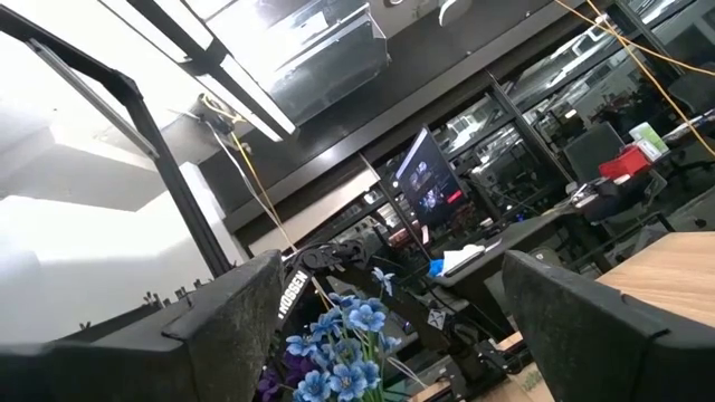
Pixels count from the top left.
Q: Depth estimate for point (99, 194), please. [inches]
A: About 133.9 in.
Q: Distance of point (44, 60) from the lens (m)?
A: About 0.720 m.
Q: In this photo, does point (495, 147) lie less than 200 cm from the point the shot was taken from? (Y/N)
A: N.
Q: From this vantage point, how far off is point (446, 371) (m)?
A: About 0.847 m.
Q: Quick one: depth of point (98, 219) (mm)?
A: About 3364 mm.
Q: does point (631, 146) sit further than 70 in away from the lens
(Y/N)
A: Y.
